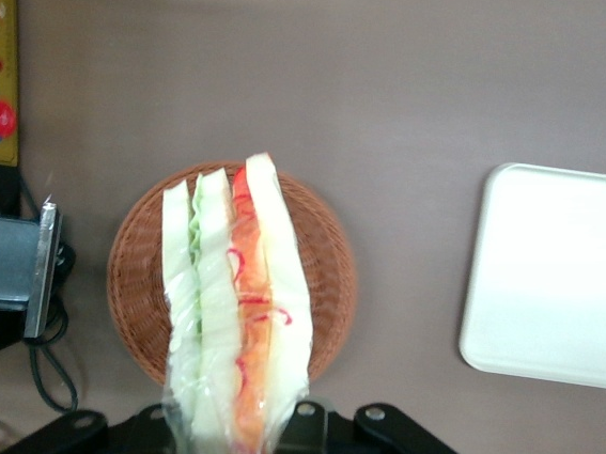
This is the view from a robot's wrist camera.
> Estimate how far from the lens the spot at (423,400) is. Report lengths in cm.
54.4
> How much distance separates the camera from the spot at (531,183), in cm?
52.4
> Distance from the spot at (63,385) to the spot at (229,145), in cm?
39.9
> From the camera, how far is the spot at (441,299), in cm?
53.6
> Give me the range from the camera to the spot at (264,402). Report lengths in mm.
111
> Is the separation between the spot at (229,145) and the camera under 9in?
no
